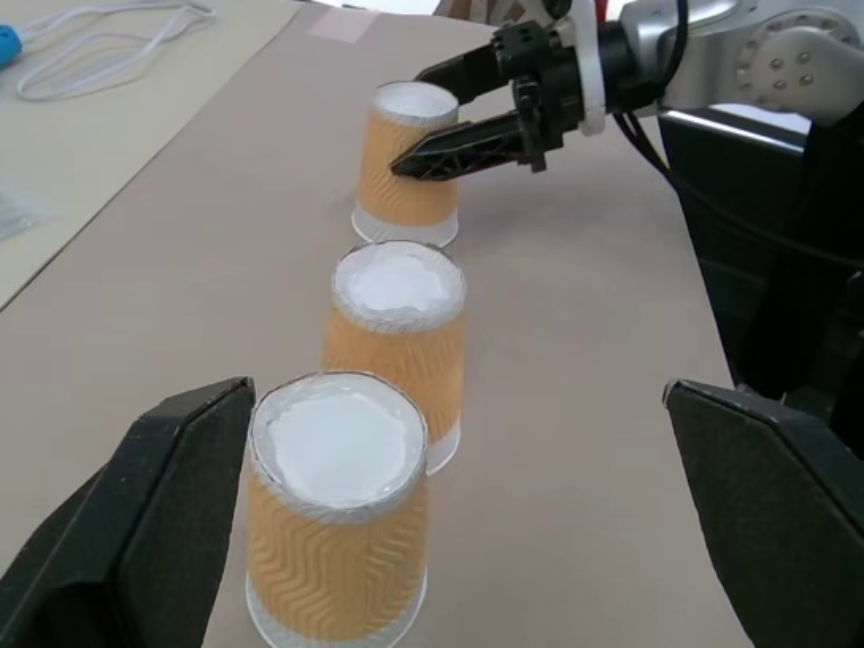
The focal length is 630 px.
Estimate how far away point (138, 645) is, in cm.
6.3
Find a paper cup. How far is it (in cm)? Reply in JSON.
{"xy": [334, 486], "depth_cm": 16.4}
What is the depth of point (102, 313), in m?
0.33
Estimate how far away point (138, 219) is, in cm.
39.2
